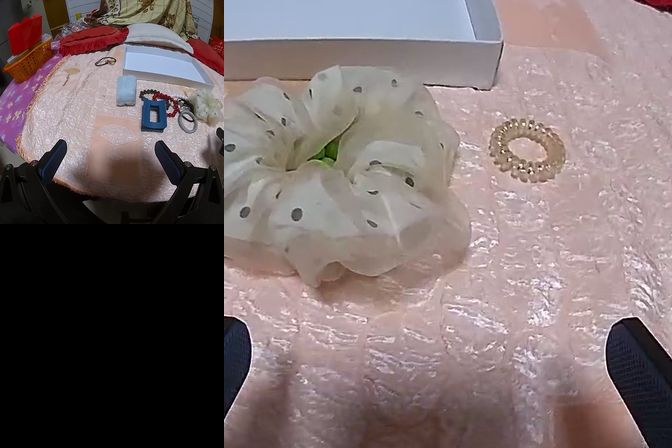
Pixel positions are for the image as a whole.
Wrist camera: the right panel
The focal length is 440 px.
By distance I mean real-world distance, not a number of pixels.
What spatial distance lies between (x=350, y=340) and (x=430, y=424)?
1.71 inches

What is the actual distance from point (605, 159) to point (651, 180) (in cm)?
3.1

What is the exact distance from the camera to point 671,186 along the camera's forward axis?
0.765 feet

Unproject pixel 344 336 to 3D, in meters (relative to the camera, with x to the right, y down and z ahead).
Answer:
(-0.039, 0.043, 0.157)

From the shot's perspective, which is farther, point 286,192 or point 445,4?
point 445,4

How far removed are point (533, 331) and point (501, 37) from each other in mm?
170

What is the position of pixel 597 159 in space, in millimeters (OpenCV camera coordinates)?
(86, -36, 236)

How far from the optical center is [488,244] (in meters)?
0.191

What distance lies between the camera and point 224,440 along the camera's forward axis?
0.406 feet

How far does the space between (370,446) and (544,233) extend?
12.0 cm

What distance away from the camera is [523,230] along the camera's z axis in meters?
0.199

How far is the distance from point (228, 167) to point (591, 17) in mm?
348

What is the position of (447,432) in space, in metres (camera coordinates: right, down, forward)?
(0.001, 0.073, 0.141)

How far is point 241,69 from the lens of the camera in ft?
0.746

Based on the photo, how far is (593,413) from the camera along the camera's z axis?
0.493 ft

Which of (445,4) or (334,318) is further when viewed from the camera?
(445,4)

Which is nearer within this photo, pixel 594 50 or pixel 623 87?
pixel 623 87

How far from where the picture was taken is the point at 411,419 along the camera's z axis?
5.59 inches

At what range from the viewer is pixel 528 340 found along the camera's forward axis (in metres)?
0.167

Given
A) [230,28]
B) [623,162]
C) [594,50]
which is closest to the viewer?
[623,162]

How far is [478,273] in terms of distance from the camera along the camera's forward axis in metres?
0.182

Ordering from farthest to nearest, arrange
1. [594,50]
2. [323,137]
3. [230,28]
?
[594,50] → [230,28] → [323,137]

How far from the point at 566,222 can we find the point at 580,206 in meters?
0.014
